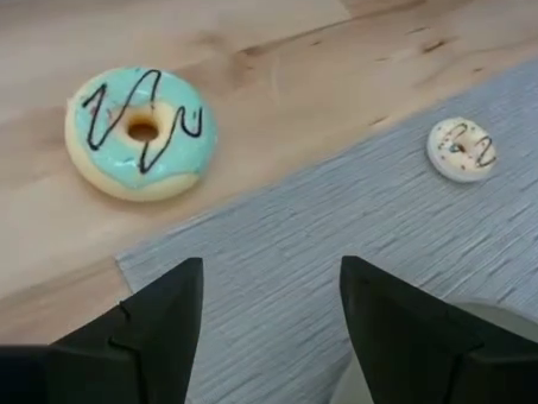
1. In which lateral direction, left or right, does the white-iced sprinkled donut at (460, 144) sit relative to the gripper?
Right
2. State the lateral offset of the tiny green donut at (144, 164) with respect to the gripper tips. Say it as you would aloud.
Sixty millimetres to the left
3. From where this photo was taken, how far away is the tiny green donut at (144, 164)? Say it as you would aloud.
Two hundred millimetres
4. I need the approach-axis distance from the fingertips to the white-iced sprinkled donut at (460, 144). Say it as you would aloud.
One hundred seventy-five millimetres
